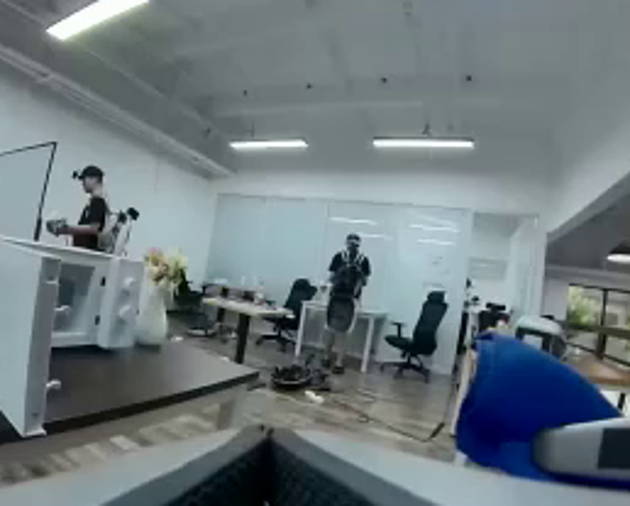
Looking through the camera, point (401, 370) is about four hundred sixty-eight centimetres away.
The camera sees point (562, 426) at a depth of seventeen centimetres.
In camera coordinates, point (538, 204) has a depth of four hundred eighty-four centimetres.
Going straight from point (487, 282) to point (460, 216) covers one hundred four centimetres.
